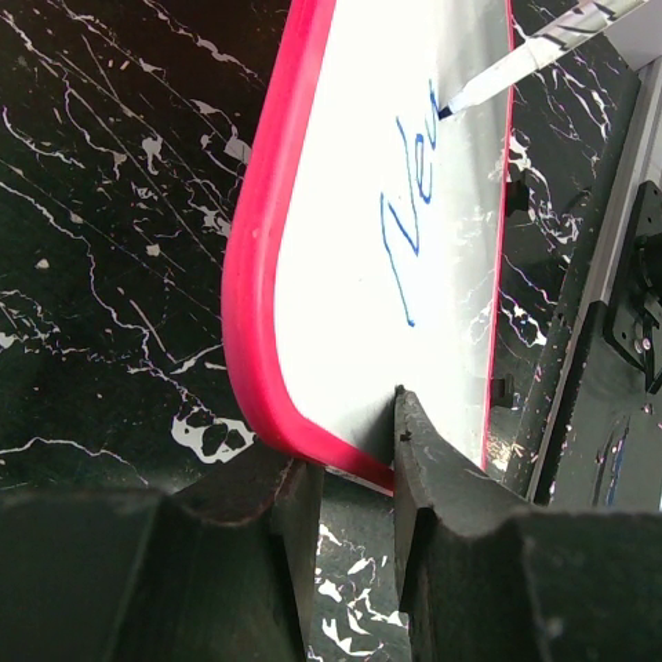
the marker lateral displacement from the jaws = 2.1 inches right
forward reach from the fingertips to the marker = 3.5 inches
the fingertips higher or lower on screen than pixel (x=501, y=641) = higher
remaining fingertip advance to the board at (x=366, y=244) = 0.3 inches
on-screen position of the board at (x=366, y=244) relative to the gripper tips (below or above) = above
